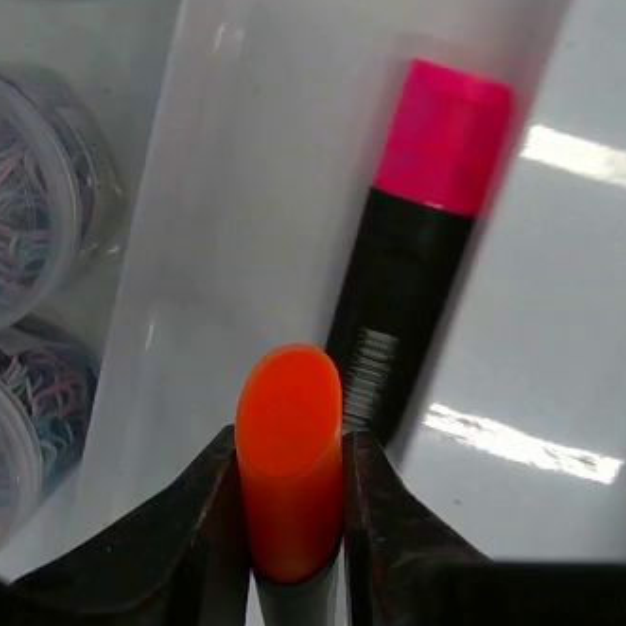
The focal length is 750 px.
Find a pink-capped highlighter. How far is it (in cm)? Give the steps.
Pixel: (452, 114)
Opposite edges: (357, 236), (457, 268)
Size in pixels = sqrt((457 - 357)^2 + (268 - 236)^2) = 105 px
Actual size: about 2.7 cm
Depth = focal length * actual size / size in pixels = 750 * 2.7 / 105 = 19.3 cm
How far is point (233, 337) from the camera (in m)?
0.22
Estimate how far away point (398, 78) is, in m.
0.19
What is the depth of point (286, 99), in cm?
19.5
